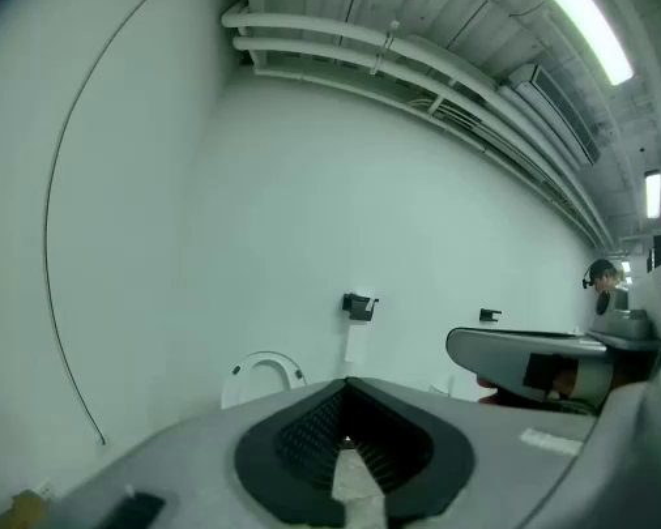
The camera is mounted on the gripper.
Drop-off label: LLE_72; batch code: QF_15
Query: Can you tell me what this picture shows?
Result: A wide-angle view of a white-walled room with a toilet, wall-mounted holders, overhead pipes and an air conditioning unit, with a person wearing headgear at the right and gripper parts in the foreground.
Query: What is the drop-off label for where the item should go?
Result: LLE_72
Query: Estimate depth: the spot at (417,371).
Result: Around 115.7 centimeters.
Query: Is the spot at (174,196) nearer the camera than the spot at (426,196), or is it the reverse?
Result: The spot at (174,196).
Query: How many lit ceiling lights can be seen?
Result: Two
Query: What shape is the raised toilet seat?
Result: Oval ring
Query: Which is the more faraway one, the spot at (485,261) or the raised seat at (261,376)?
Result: The spot at (485,261).
